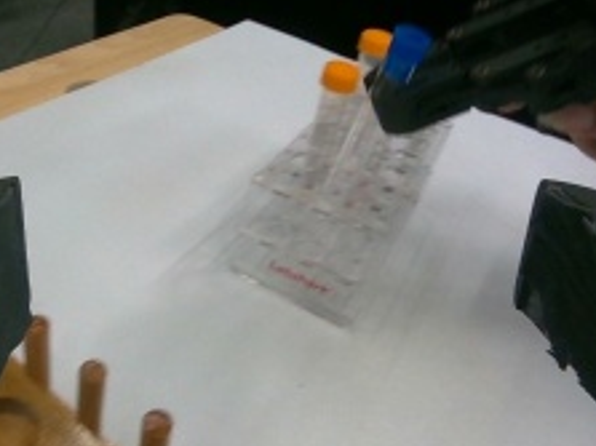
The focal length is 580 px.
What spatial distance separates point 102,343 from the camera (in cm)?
29.4

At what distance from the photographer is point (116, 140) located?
43.8cm

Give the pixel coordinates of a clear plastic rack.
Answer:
(322, 228)

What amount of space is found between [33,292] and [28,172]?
114 millimetres

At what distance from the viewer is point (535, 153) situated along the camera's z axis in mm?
570

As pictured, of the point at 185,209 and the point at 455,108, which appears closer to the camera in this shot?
the point at 455,108

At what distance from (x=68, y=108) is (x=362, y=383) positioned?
1.049ft

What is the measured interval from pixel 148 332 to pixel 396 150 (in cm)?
19.0

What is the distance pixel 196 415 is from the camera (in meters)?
0.278

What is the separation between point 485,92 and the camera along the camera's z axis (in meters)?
0.254

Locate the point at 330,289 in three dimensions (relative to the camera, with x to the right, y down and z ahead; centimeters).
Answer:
(1.7, 3.7, 33.3)

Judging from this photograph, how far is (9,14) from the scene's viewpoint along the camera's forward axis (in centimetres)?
201.9

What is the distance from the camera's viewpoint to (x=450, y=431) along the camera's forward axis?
0.307 meters

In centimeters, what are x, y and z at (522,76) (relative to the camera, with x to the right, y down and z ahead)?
(9.0, -6.0, 24.7)

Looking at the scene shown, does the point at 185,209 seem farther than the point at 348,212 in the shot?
Yes

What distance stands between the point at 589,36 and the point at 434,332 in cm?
18.4

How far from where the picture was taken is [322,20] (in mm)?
1180

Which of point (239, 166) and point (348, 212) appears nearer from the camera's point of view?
point (348, 212)
